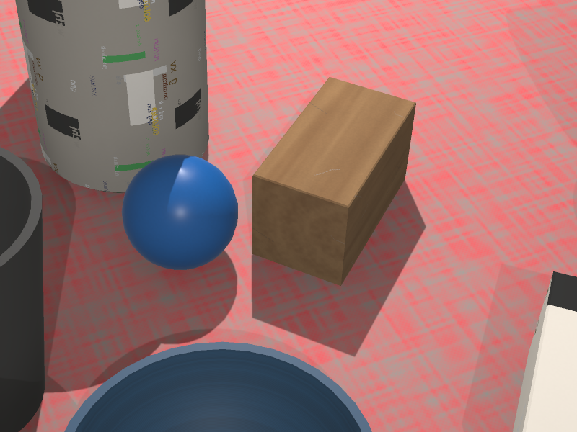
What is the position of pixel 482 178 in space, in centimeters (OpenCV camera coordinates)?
(8.2, -1.6, 42.6)

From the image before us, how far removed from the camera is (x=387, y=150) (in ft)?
1.235

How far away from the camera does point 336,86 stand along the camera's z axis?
0.402 metres

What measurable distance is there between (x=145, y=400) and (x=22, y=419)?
1.69 inches

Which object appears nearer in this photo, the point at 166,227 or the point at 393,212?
the point at 166,227

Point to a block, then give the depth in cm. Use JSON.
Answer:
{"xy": [331, 179], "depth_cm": 36.0}

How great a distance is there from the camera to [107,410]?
30.4 cm

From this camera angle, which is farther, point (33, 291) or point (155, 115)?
point (155, 115)

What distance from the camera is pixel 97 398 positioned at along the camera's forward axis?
0.301 metres

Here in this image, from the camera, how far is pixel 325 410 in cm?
30.9

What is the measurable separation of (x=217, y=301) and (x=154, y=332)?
0.026m

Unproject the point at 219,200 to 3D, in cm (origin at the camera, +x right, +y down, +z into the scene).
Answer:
(-2.5, -0.6, 35.9)

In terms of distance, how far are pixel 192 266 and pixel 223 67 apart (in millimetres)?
144

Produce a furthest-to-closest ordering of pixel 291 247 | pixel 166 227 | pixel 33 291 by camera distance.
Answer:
pixel 291 247 → pixel 166 227 → pixel 33 291

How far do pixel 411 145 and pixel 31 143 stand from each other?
16.4 cm

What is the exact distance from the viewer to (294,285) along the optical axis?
377 millimetres

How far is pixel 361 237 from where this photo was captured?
1.257 ft

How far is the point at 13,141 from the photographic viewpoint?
0.434 meters
